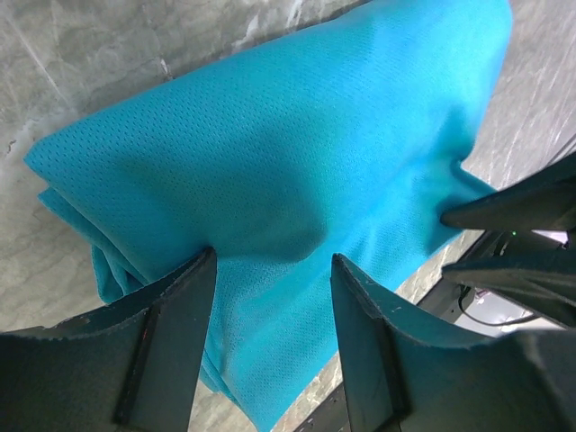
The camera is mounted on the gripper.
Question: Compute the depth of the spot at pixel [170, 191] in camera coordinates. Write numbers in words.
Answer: One hundred thirteen millimetres

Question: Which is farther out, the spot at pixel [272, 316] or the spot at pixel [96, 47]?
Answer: The spot at pixel [272, 316]

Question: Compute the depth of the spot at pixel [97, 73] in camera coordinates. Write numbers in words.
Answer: One hundred fifteen millimetres

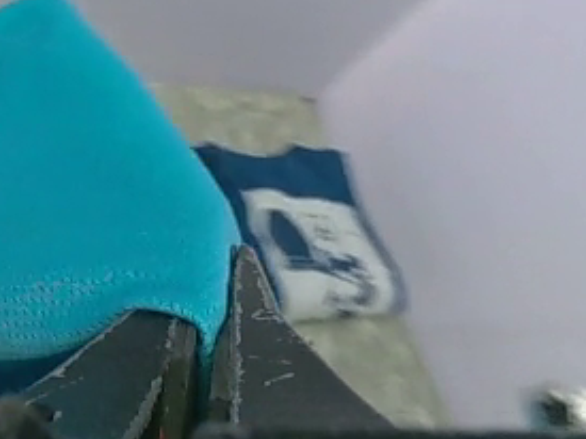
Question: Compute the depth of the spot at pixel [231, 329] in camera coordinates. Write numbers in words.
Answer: One hundred three millimetres

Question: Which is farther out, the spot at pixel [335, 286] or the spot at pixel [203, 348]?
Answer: The spot at pixel [335, 286]

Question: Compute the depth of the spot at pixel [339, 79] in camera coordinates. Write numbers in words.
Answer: One thousand thirty-nine millimetres

